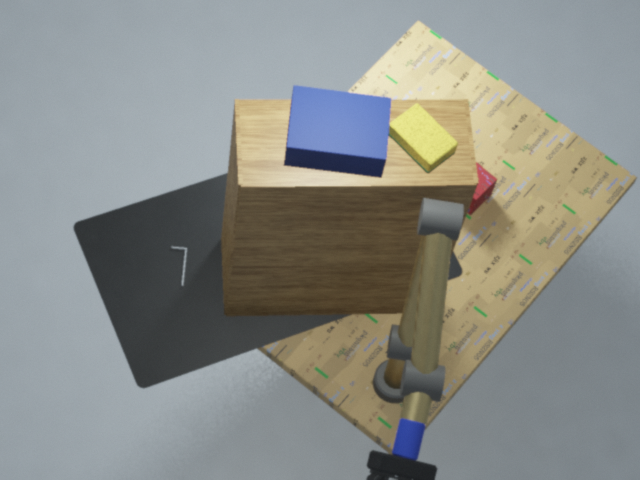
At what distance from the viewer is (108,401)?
389.1 centimetres

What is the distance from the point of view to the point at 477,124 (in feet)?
11.454

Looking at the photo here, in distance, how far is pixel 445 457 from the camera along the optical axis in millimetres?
3908

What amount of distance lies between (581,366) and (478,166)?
880mm

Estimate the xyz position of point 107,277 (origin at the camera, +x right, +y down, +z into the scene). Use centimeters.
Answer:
(-41.2, 7.3, 324.6)

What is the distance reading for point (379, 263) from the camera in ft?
10.064

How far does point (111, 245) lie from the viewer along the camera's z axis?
3279 mm

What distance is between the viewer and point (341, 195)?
2827 mm

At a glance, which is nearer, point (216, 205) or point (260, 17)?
point (216, 205)

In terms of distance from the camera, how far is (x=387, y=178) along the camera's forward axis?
2.812 metres

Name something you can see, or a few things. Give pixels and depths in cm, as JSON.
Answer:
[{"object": "sponge", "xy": [422, 138], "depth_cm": 281.5}]

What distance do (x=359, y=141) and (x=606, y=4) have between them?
6.527 feet

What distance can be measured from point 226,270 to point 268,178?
39.8 centimetres

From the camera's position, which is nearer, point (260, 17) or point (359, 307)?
point (359, 307)

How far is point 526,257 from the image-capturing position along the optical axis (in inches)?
132.17

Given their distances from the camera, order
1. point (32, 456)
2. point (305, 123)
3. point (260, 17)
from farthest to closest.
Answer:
point (260, 17) > point (32, 456) > point (305, 123)

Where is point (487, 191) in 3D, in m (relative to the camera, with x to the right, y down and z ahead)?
(0.336, -0.097, 3.360)

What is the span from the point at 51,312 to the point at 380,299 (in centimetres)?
108.2
